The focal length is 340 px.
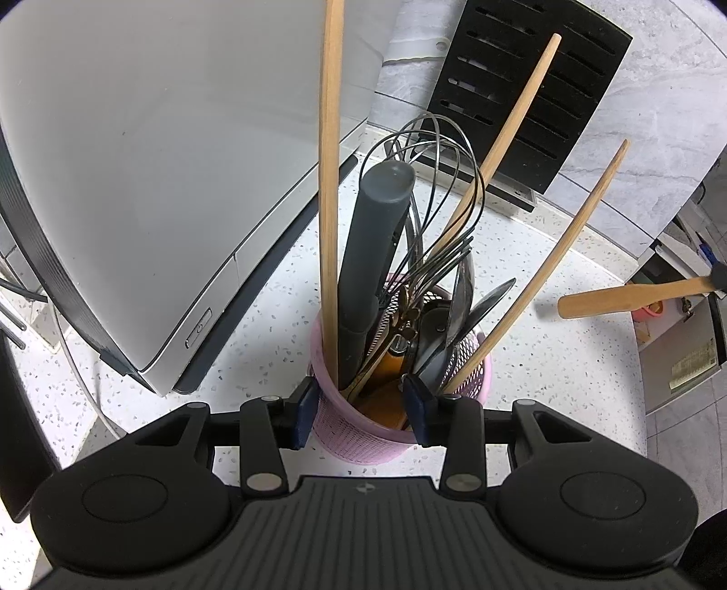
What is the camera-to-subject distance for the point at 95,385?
18.6cm

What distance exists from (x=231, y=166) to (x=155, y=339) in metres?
0.097

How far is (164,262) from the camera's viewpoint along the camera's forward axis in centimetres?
13.5

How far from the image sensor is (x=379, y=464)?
0.682 ft

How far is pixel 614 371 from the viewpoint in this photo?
11.99 inches

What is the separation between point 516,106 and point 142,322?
0.196 m

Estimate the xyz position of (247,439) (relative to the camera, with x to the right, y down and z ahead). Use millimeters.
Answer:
(-29, 34, 76)

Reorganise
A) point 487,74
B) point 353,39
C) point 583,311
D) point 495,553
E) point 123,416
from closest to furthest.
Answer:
point 495,553, point 123,416, point 353,39, point 487,74, point 583,311

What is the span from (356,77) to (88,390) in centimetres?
34.6

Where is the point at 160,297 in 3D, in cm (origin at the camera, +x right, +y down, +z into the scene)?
(-9.8, -0.3, 14.1)

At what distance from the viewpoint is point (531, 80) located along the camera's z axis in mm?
113

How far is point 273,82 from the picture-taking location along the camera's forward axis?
0.489ft

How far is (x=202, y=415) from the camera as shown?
85 mm

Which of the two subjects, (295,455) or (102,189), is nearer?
(102,189)

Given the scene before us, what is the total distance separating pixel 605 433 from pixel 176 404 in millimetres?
376

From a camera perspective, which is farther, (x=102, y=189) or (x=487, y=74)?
(x=487, y=74)

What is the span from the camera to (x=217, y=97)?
114 millimetres

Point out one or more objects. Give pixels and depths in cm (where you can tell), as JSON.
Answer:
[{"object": "wooden spatula", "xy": [632, 297]}, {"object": "pink holder", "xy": [364, 431], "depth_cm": 13.3}, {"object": "counter", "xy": [568, 363], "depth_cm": 29.4}]
